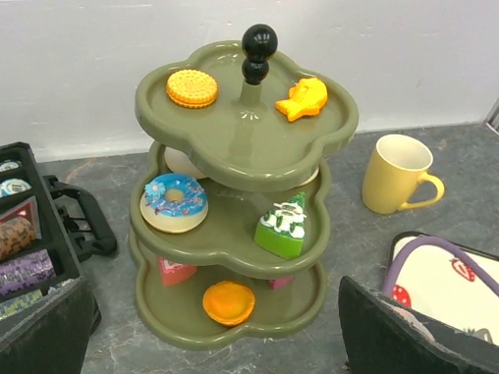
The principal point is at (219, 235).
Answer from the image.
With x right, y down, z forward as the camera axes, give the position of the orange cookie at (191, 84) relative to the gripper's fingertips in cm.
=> -2.5, -15.9, 24.3
